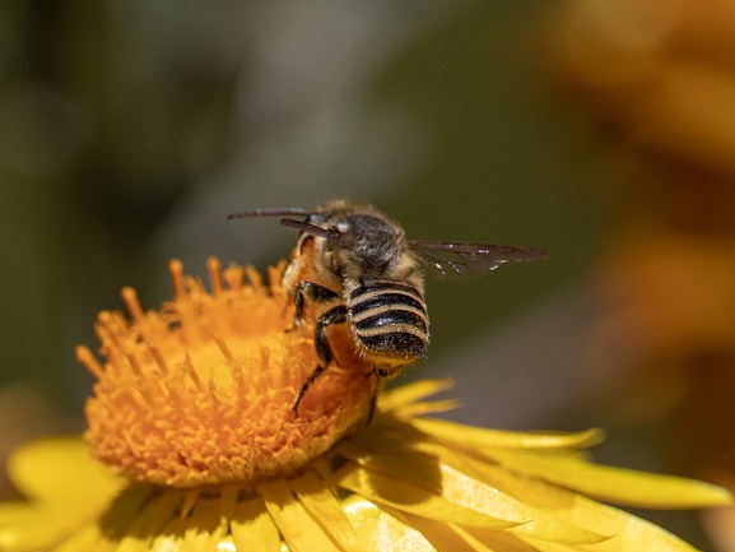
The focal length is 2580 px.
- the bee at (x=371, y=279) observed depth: 0.14m
